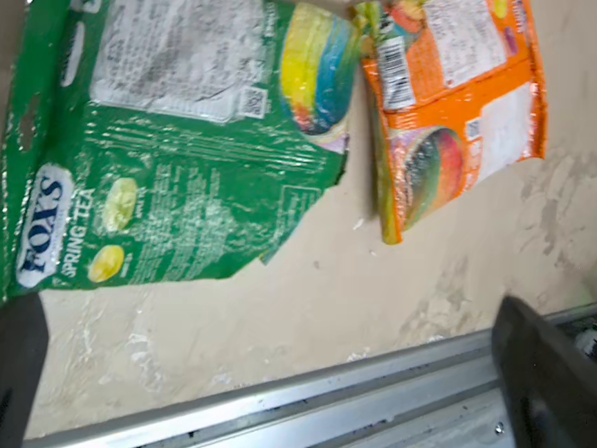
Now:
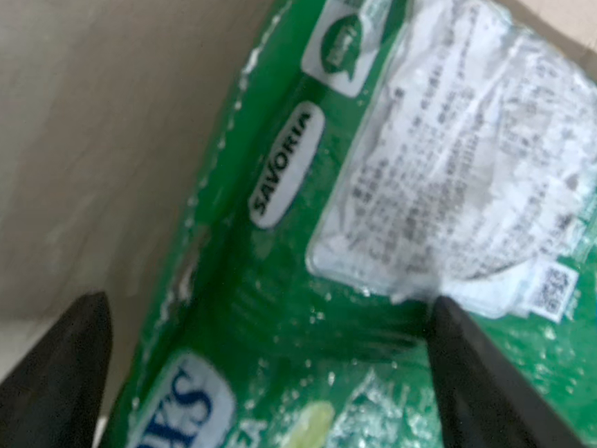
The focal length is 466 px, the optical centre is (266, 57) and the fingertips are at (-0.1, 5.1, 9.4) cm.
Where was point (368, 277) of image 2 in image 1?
[132, 103]
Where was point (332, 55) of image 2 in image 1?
out of view
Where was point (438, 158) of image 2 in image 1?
[160, 40]
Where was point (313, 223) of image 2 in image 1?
[90, 76]
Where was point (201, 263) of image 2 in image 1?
[42, 114]
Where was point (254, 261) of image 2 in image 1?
[69, 106]
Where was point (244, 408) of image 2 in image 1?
[79, 183]
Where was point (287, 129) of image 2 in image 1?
[68, 36]
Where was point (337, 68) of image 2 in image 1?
[85, 1]
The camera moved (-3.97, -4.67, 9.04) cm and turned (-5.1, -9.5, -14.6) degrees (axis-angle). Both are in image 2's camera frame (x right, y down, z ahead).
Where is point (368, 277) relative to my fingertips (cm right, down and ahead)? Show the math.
Same point in image 1: (132, 103)
Lens distortion: small
Corrected for the turn = (132, 103) rotated by (5.1, 9.5, 14.6) degrees = (210, 37)
Disparity in y = 37 - 277 = -240 px
Pixels from centre = 37 - 57 = -20 px
Depth = (focal length * move down - pixels from centre * move ahead) / disparity = (466 * (-4.67) - (-20) * 9.04) / (-240) = (-2176.22 - (-180.8)) / (-240) = -1995.42 / (-240) = 8.3 cm
Right of the camera: about 1.8 cm
Down from the camera: about 3.7 cm
Offset = (right, down, depth) - fingertips = (1.8, 3.7, 8.3) - (-0.1, 5.1, 9.4) = (1.9, -1.4, -1.1) cm
Would closing now pinch that exact spot? maybe
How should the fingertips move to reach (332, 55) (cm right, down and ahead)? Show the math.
Same point in image 1: out of view, so can't triangulate
Estimated depth: about 7.9 cm
Right of the camera = (x - centre x) * depth / focal length = (332 - 266) * 7.9 / 466 = 1.1 cm
Down from the camera = (y - centre y) * depth / focal length = (55 - 57) * 7.9 / 466 = 0.0 cm
Offset = (right, down, depth) - fingertips = (1.1, 0.0, 7.9) - (-0.1, 5.1, 9.4) = (1.2, -5.1, -1.5) cm
Would closing now pinch that exact spot? no
